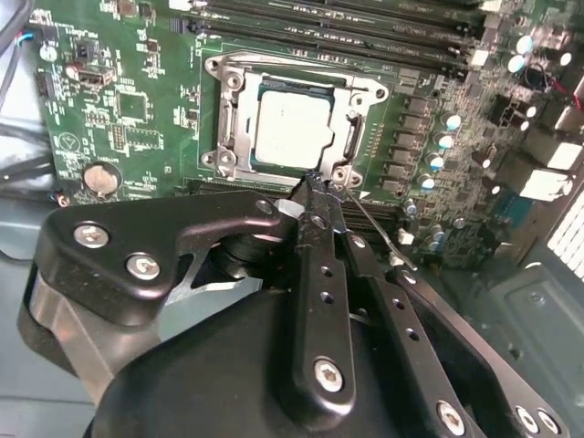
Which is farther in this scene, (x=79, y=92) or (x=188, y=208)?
(x=79, y=92)

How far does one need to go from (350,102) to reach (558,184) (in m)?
0.128

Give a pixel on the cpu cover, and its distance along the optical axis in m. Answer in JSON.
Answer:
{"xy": [240, 113], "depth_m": 0.203}

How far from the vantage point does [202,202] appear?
0.098 metres

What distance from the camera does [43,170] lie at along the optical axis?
0.782 ft

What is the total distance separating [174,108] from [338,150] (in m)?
0.099

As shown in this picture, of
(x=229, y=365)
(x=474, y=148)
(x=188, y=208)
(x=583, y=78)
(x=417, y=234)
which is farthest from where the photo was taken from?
(x=417, y=234)

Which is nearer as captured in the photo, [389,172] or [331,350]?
[331,350]

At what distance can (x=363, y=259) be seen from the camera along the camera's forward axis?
11.4 cm

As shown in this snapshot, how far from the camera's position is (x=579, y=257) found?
0.642 ft

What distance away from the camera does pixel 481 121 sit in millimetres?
215

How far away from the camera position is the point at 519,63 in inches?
7.44

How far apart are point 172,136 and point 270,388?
18.6cm

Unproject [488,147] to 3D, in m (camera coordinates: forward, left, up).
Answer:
(0.224, -0.123, 0.044)

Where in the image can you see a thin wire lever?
(386, 237)

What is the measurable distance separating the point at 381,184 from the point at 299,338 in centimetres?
17.9

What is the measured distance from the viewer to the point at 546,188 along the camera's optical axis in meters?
0.207

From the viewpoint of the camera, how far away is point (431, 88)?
0.204 metres

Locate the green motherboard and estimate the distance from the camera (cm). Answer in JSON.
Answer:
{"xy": [119, 119], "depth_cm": 21.2}

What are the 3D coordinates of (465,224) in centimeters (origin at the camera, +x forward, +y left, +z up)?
(25.6, -12.5, -0.5)
